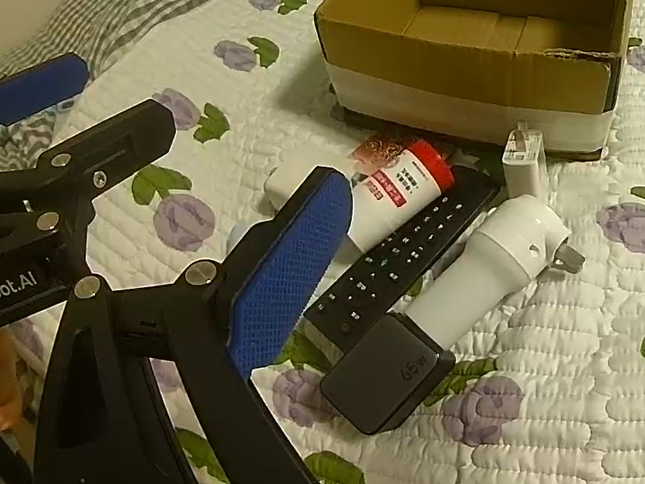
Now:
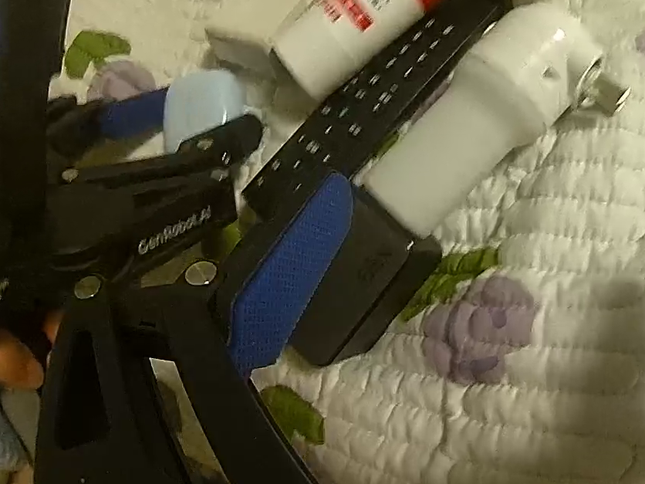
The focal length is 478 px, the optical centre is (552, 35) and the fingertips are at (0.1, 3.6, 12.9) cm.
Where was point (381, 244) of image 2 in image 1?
[418, 354]
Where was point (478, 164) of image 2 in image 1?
[482, 304]
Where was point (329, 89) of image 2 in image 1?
[370, 245]
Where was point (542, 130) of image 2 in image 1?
[526, 281]
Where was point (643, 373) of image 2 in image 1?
[591, 435]
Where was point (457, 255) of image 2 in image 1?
[466, 363]
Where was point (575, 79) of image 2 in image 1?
[550, 250]
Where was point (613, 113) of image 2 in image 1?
[577, 271]
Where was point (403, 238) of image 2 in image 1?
[432, 350]
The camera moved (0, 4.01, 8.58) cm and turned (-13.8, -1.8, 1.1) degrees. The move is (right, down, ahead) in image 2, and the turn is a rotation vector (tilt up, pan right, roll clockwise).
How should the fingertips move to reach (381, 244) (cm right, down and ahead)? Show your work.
Same point in image 1: (418, 354)
Lens distortion: too large to triangulate
Estimated depth ≈ 14.4 cm
Right of the camera ≈ -5.8 cm
Down from the camera ≈ 7.1 cm
From the fingertips = (right, down, depth) − fingertips = (-5.8, 7.1, 14.4) − (0.1, 3.6, 12.9) = (-5.9, 3.5, 1.5) cm
Between the fingers? no
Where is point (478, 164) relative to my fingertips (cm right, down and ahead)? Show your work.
Same point in image 1: (482, 304)
Lens distortion: too large to triangulate
Estimated depth ≈ 16.4 cm
Right of the camera ≈ -2.6 cm
Down from the camera ≈ 4.6 cm
From the fingertips = (right, down, depth) − fingertips = (-2.6, 4.6, 16.4) − (0.1, 3.6, 12.9) = (-2.7, 1.0, 3.5) cm
Between the fingers? no
